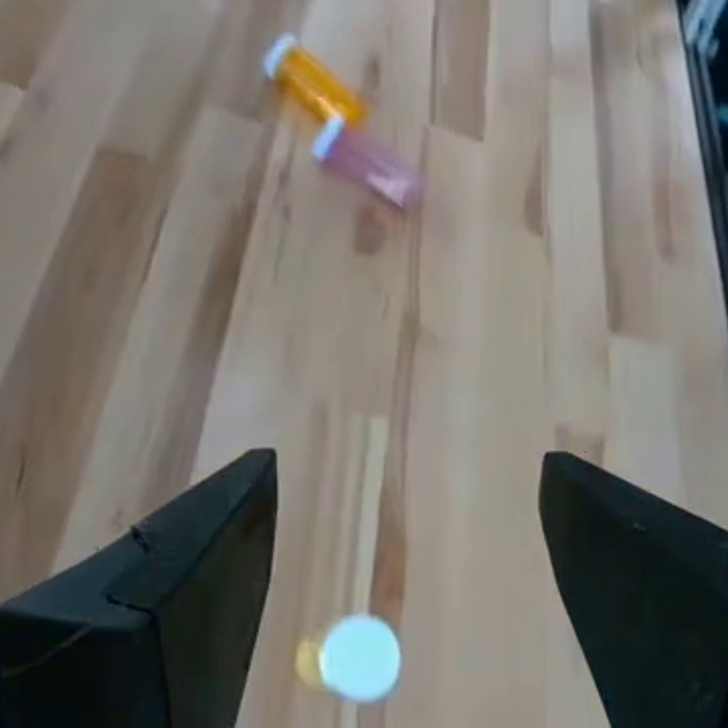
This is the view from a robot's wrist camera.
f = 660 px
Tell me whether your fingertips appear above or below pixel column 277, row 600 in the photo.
Above.

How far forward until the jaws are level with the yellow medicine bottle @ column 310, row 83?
32.6 cm.

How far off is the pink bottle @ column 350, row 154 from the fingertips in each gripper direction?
Left 1.8 cm, up 4.3 cm, forward 31.5 cm.

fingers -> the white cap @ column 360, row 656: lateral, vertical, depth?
Left 1.1 cm, down 11.0 cm, forward 7.7 cm.

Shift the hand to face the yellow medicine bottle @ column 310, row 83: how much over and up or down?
Left 4.2 cm, up 8.3 cm.

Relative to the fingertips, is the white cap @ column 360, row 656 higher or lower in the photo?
Lower.

